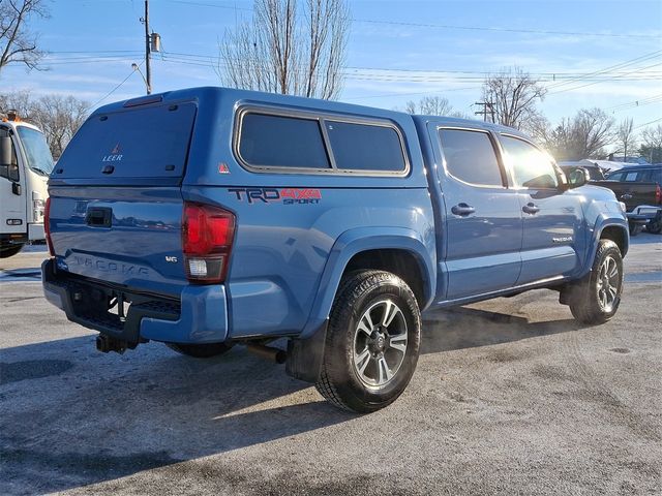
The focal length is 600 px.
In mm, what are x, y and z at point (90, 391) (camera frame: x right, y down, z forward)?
(-1744, 1039, 4383)

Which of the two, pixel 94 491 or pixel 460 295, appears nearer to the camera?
pixel 94 491

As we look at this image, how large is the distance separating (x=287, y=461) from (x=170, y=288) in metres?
1.16

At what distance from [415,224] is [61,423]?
104 inches

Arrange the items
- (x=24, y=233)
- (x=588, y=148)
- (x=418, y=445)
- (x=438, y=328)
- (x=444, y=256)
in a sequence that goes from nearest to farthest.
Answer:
1. (x=418, y=445)
2. (x=444, y=256)
3. (x=438, y=328)
4. (x=24, y=233)
5. (x=588, y=148)

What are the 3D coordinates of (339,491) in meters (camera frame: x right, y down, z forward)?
(0.04, 1.21, 3.01)

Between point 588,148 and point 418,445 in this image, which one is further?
point 588,148

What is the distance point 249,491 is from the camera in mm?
3006

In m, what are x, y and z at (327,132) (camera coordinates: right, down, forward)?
(-0.02, -0.75, 3.96)

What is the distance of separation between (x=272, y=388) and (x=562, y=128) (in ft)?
273

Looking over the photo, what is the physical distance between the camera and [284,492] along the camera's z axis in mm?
3000

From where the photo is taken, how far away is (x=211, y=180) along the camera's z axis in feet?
10.5

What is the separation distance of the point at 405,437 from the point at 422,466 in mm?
383

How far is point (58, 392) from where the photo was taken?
435 cm

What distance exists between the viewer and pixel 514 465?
3279mm

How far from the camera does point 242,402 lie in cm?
421

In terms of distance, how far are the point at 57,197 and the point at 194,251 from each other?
5.55 feet

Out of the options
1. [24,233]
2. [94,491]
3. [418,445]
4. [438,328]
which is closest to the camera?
[94,491]

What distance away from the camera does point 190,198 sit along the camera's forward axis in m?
3.20

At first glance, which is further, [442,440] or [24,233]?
[24,233]

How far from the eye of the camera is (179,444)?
353cm

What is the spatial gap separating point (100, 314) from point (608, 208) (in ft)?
17.1

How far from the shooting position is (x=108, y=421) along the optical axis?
12.6ft
